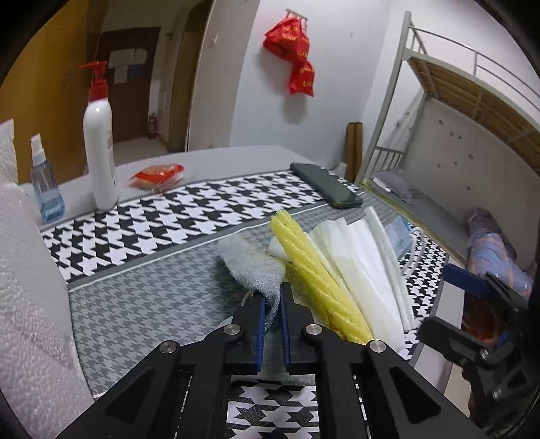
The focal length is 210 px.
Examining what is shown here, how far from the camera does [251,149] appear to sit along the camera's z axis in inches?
19.56

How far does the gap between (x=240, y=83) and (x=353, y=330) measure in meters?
1.348

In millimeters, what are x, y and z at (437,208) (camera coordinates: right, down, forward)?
(1525, -248, 1457)

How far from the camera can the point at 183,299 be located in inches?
6.22

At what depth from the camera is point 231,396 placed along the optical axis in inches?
4.19

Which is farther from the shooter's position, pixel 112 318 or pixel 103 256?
pixel 103 256

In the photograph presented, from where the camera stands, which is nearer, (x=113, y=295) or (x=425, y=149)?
(x=113, y=295)

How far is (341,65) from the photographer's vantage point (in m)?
1.303

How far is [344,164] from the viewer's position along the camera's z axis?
204.1cm

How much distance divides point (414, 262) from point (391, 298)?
0.179m

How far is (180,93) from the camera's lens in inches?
76.03

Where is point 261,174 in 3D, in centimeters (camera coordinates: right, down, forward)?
(-1.9, -11.6, 38.2)

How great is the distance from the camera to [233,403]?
0.103 meters

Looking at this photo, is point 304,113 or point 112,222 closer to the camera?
point 112,222

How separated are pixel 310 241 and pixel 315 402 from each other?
12.0 centimetres

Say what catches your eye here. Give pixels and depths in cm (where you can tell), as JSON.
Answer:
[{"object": "grey sock", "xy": [251, 267], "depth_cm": 11.9}, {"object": "small blue spray bottle", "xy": [47, 189]}, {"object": "bunk bed", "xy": [488, 100]}, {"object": "yellow foam net", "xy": [314, 274]}, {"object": "houndstooth table mat", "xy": [152, 236], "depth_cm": 20.3}, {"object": "red snack packet", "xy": [157, 174], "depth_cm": 26.7}]

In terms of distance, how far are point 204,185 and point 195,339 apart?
0.236 metres

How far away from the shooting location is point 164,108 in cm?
225.8
